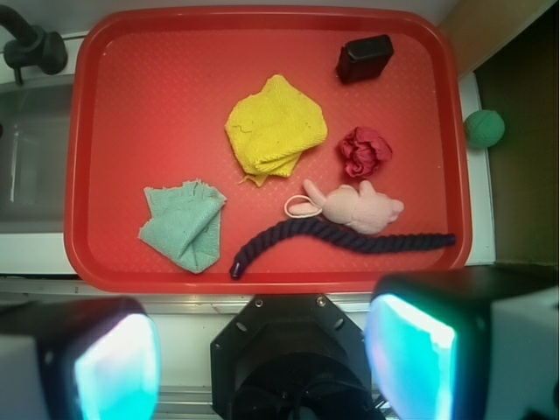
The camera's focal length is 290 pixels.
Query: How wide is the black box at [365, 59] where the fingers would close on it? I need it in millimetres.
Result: 56 millimetres
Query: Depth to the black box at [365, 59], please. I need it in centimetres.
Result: 27.2 centimetres
